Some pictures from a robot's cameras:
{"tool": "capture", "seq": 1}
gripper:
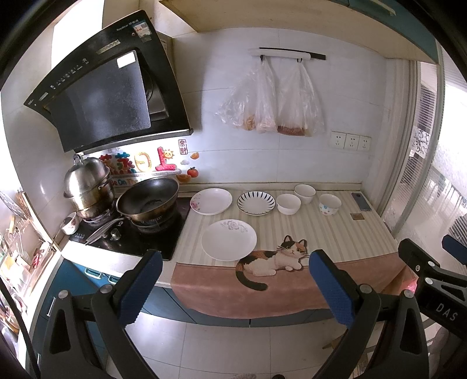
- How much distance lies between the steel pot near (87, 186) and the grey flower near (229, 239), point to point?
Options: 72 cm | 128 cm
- 72 cm
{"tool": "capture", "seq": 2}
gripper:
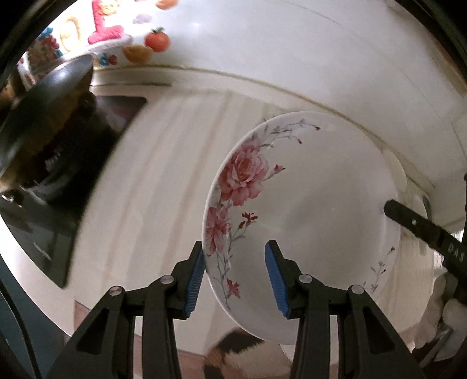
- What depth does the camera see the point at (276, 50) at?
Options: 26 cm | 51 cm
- 26 cm
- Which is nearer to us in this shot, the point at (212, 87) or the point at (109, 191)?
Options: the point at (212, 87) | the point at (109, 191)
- the point at (109, 191)
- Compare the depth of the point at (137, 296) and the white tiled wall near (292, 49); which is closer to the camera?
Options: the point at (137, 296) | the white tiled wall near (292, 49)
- the point at (137, 296)
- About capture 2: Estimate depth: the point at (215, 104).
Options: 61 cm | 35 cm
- 35 cm
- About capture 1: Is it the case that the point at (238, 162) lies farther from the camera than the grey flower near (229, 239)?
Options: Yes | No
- Yes
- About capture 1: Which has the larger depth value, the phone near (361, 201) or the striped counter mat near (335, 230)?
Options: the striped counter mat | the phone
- the phone
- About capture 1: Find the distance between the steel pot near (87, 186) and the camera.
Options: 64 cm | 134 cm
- 64 cm
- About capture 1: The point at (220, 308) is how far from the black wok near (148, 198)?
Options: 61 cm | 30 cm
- 61 cm
